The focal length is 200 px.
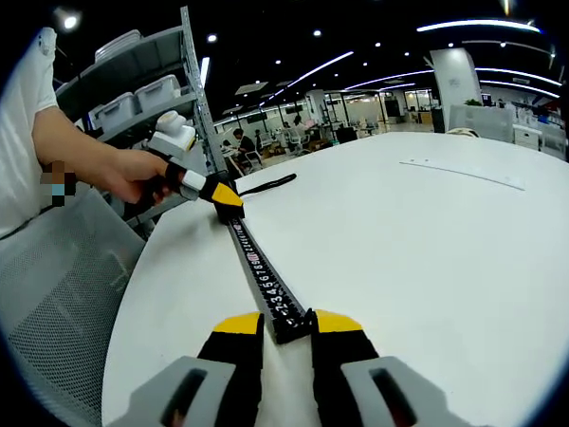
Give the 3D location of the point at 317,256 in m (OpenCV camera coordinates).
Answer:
(0.032, 0.042, 0.189)

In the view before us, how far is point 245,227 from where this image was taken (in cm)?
28.3

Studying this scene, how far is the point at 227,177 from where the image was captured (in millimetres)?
325

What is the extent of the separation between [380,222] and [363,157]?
365 mm

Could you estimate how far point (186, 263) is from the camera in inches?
9.61

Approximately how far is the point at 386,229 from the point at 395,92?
23.153ft

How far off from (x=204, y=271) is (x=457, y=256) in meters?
0.262

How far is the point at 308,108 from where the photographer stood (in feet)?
18.065

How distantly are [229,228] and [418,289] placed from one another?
27.1 cm

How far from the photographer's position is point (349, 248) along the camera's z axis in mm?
186

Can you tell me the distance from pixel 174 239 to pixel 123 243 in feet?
0.415

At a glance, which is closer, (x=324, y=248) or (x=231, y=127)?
(x=324, y=248)

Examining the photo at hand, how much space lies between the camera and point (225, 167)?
1.076 m

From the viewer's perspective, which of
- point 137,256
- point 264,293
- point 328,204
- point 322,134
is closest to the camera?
point 264,293

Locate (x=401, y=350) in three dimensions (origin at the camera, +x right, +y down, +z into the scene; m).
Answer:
(0.067, 0.079, 0.081)

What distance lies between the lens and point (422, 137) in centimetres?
64.8

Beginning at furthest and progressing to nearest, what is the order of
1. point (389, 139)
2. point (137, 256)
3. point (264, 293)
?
point (389, 139) > point (137, 256) > point (264, 293)

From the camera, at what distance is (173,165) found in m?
0.276

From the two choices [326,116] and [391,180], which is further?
[326,116]

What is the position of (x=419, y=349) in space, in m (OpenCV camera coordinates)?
(0.077, 0.078, 0.075)

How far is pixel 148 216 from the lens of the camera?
964mm

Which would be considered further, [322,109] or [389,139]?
[322,109]

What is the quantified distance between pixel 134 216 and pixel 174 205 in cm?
28.5
